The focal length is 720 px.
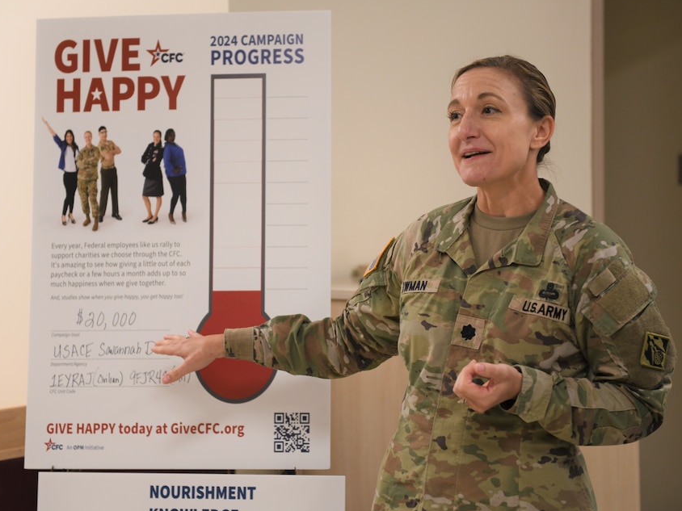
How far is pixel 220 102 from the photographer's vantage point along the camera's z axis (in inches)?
70.1

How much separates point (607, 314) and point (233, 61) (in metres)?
1.06

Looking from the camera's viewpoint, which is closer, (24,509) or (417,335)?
(417,335)

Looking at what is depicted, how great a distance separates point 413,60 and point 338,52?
27 cm

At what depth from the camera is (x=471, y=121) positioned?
55.9 inches

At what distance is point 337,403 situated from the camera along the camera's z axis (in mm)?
2458

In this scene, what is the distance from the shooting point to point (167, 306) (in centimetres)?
175

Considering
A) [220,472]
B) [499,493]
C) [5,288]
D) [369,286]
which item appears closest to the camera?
[499,493]

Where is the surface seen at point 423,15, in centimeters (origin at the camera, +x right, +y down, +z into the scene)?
(30, -87, 263)

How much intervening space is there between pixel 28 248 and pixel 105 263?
153cm

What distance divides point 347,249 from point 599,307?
4.66 ft

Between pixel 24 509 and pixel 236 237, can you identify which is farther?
pixel 24 509

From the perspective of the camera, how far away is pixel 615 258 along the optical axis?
131cm

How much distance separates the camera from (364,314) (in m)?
1.59

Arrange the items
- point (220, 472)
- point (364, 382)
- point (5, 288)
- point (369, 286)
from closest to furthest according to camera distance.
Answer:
1. point (369, 286)
2. point (220, 472)
3. point (364, 382)
4. point (5, 288)

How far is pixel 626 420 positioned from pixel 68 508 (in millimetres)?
1247

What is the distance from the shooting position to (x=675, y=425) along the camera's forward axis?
348cm

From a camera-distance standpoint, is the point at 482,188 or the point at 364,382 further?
the point at 364,382

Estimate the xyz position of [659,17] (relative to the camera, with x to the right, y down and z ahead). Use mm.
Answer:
(1561, -1168, 3567)

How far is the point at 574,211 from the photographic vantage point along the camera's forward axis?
1.40 m

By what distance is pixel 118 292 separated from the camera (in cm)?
176

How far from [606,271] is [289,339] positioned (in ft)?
2.29

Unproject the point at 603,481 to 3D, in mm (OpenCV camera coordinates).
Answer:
(902, 779, 2495)
